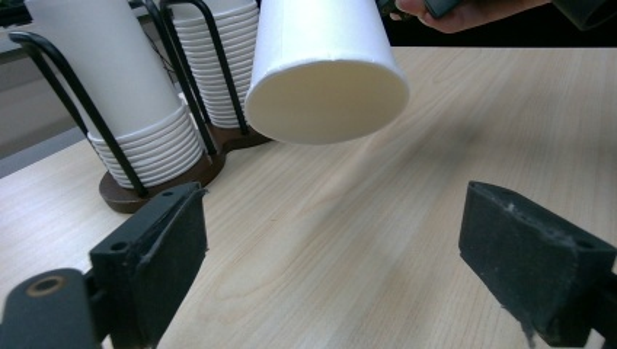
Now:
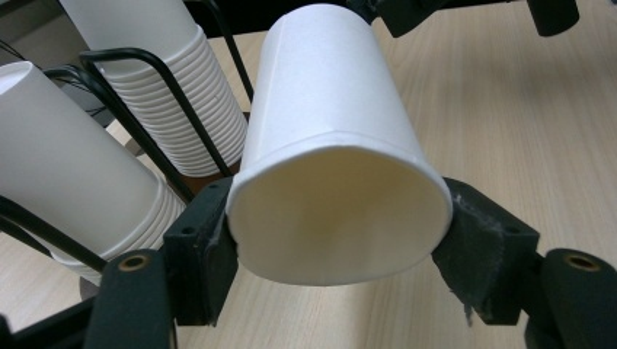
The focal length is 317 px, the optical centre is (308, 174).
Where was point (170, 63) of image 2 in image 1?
[218, 18]
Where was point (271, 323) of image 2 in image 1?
[219, 235]
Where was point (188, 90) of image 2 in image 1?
[226, 45]
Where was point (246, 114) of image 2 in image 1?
hidden
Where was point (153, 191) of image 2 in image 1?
[173, 107]
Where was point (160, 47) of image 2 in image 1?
[214, 3]
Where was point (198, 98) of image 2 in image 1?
[234, 54]
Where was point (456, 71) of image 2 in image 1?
[488, 94]
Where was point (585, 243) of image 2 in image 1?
hidden
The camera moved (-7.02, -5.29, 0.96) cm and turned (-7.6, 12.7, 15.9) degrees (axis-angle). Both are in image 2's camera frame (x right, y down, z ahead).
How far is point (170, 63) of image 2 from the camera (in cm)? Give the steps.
In image 1: (218, 18)
Lens distortion: small
Corrected for the turn = (218, 18) rotated by (7.6, -12.7, -15.9) degrees = (69, -12)
Parallax in x = 69 − 170 = -101 px
Pixels from centre = 69 − 308 = -239 px
Depth = (focal length × move right − pixels from centre × move ahead) / parallax = (317 × (-7.02) − (-239) × 0.96) / (-101) = (-2225.34 − (-229.44)) / (-101) = -1995.9 / (-101) = 19.8 cm
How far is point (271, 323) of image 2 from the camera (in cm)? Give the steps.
In image 1: (219, 235)
Lens distortion: small
Corrected for the turn = (219, 235) rotated by (7.6, -12.7, -15.9) degrees = (157, 229)
Parallax in x = 157 − 271 = -114 px
Pixels from centre = 157 − 308 = -151 px
Depth = (focal length × move right − pixels from centre × move ahead) / parallax = (317 × (-7.02) − (-151) × 0.96) / (-114) = (-2225.34 − (-144.96)) / (-114) = -2080.38 / (-114) = 18.2 cm
